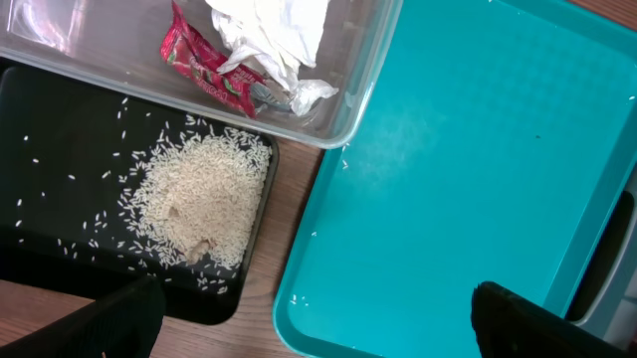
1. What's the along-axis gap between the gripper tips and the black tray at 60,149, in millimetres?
209 millimetres.
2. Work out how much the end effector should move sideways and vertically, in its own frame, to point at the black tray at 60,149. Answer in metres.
Left: 0.243 metres; down: 0.034 metres.
